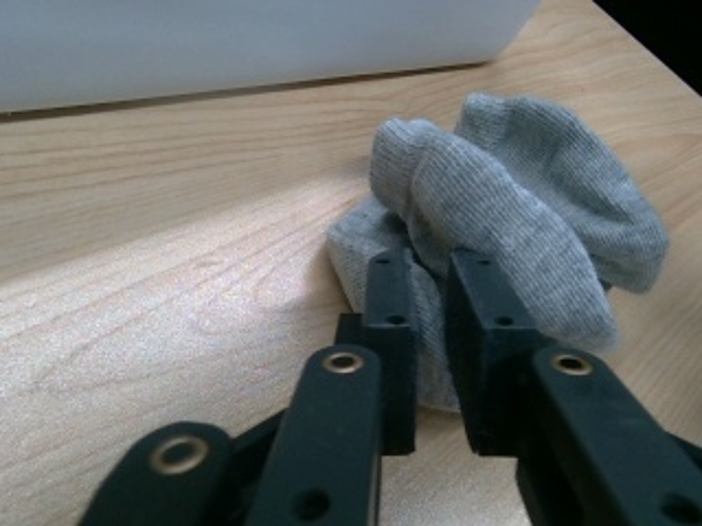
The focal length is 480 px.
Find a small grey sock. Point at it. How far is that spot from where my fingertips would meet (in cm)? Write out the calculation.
Where the fingertips would meet: pixel (422, 295), depth: about 11.4 cm
Small grey sock: pixel (444, 185), depth: about 10.2 cm
Forward = object depth - fingertip depth = 10.2 - 11.4 = -1.2 cm
Right of the fingertips: about 0.4 cm
Down from the fingertips: about -2.4 cm
Total distance = sqrt(forward^2 + right^2 + down^2) = sqrt((-1.2)^2 + 0.4^2 + (-2.4)^2) = 2.7 cm
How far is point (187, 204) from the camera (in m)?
0.126
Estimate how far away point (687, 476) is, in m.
0.049
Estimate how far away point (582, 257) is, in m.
0.099
